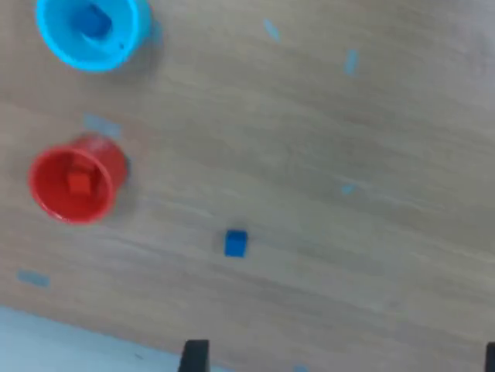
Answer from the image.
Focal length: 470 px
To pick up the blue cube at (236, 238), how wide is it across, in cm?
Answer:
2.6
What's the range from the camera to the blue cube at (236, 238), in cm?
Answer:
59.0
